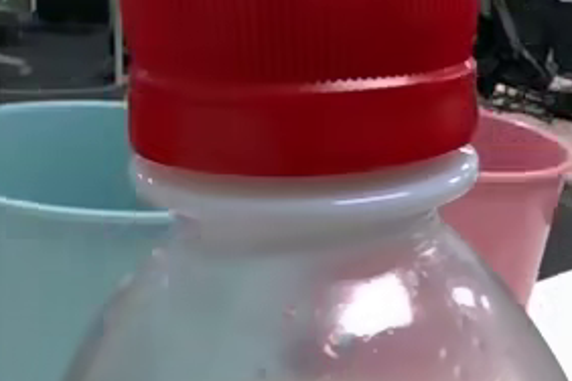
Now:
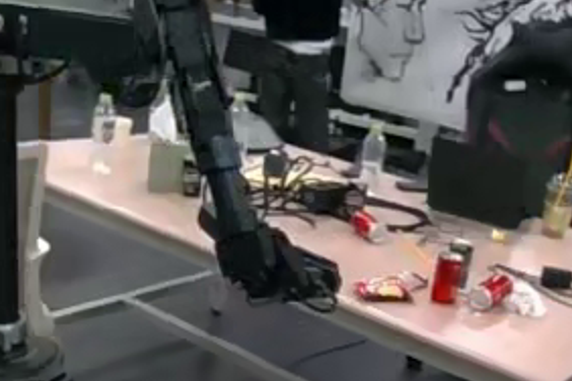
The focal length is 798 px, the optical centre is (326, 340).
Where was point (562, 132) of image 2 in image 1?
out of view
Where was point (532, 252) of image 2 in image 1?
out of view
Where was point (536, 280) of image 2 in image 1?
out of view
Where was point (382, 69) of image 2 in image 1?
out of view
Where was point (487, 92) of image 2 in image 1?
out of view
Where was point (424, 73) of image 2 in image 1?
out of view
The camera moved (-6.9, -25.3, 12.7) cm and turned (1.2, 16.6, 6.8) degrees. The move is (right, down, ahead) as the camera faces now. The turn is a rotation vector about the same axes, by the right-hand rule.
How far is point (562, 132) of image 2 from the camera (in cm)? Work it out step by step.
In image 1: out of view, so can't triangulate
Estimated depth ≈ 298.7 cm
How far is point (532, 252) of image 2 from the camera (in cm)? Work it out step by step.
In image 1: out of view, so can't triangulate
Estimated depth ≈ 208.4 cm
